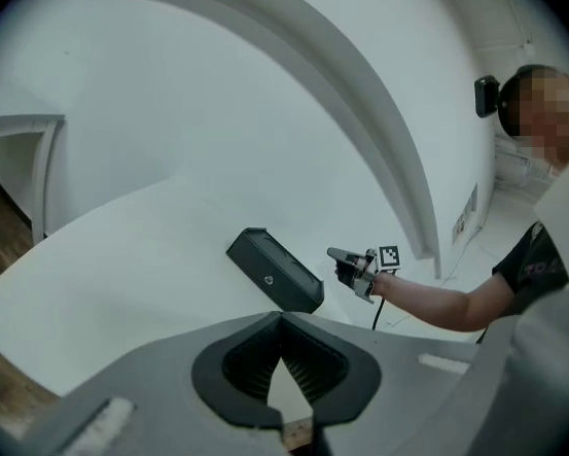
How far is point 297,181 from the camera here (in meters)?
0.582

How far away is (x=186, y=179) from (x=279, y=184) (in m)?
0.329

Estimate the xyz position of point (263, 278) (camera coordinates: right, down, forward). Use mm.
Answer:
(-46, 114, 337)

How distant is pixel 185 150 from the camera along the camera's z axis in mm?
431

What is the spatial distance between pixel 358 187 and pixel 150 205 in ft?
2.431

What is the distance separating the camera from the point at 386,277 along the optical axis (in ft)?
1.090

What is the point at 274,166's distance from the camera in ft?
1.767

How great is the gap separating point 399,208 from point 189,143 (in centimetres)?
102.7

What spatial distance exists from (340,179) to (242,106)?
45.3 cm

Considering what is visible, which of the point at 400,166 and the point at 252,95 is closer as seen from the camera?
the point at 252,95

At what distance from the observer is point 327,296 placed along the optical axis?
613 mm

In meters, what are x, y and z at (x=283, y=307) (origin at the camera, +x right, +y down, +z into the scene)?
(-0.001, 0.181, 0.328)

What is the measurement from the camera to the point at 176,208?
34.8 cm

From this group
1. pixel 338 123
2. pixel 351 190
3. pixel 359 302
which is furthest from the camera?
pixel 359 302

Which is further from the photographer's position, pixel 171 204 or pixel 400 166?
pixel 400 166

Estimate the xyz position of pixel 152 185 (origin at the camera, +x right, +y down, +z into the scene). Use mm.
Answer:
(-359, -123, 341)

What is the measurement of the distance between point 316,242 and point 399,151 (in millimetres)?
537

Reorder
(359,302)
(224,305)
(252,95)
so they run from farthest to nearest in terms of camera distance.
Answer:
(359,302) → (252,95) → (224,305)

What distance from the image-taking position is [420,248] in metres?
1.007

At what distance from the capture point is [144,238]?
0.674ft

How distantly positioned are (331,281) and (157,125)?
1043mm

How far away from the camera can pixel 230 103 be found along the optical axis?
1.361 feet
